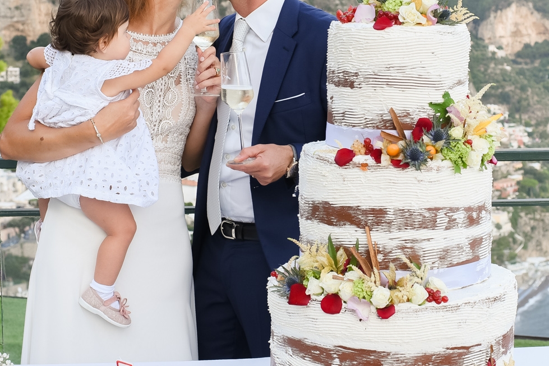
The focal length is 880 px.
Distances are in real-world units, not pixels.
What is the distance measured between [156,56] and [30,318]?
90 centimetres

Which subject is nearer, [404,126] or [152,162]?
[404,126]

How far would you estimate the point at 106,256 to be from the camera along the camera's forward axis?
261 centimetres

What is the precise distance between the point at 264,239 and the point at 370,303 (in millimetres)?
972

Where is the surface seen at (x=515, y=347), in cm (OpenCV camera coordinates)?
(67, 45, 246)

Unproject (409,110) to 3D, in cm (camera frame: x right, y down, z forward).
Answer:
(27, -15, 178)

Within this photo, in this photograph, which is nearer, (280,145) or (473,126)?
(473,126)

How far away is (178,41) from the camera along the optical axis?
2487 millimetres

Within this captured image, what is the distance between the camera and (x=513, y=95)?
36.9 metres

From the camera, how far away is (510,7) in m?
40.4

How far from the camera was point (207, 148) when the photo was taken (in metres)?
2.75

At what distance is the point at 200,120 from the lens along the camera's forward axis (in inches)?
110

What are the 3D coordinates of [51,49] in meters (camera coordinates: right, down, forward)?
(-0.69, -0.42, 2.72)

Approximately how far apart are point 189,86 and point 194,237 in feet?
1.63

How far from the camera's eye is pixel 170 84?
8.94 ft

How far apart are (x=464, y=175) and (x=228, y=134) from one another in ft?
3.47

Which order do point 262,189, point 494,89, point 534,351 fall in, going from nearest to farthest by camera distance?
point 534,351 < point 262,189 < point 494,89

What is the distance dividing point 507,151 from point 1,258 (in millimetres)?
2042

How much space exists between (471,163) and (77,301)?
1.41 m

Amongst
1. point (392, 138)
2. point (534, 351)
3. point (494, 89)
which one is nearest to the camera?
point (392, 138)

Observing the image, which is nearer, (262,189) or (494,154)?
(494,154)

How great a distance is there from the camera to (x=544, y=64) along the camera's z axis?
129ft

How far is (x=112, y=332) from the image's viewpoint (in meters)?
2.69
